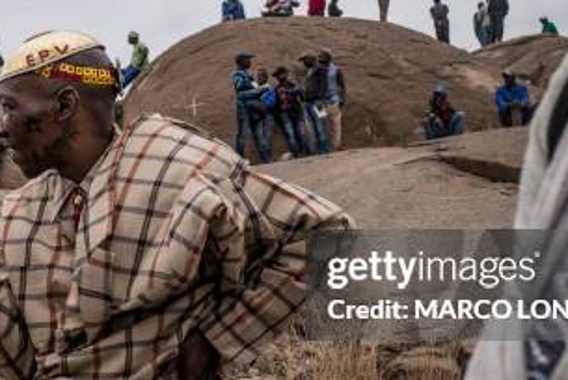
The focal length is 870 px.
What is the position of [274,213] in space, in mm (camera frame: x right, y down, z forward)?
(-31, 72, 2762)

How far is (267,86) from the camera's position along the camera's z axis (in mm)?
13507

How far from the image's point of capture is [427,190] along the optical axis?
712 cm

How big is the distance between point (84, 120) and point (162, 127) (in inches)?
10.5

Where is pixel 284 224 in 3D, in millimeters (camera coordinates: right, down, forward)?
(-2, 107, 2762)

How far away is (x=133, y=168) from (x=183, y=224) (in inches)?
14.1

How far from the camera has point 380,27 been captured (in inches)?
863

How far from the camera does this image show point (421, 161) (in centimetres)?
806

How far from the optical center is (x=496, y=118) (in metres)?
19.0

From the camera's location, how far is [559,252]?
3.04ft

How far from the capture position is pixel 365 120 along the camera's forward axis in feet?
58.2

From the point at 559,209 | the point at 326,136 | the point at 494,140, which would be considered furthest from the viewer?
the point at 326,136

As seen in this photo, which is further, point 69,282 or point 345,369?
point 345,369

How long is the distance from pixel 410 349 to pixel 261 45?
1567 centimetres

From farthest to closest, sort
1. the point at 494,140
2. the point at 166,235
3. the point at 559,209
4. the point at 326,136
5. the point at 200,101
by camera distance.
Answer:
the point at 200,101 → the point at 326,136 → the point at 494,140 → the point at 166,235 → the point at 559,209

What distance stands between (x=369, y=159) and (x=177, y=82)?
10704mm

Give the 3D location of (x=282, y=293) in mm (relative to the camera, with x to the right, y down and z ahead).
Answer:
(-8, 319, 2730)

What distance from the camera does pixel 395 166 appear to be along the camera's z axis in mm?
7952

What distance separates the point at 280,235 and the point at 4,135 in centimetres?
100

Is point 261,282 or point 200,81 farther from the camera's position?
point 200,81

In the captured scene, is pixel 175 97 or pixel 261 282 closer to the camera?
pixel 261 282

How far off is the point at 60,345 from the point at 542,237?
192 cm

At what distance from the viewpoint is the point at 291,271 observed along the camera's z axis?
275 centimetres
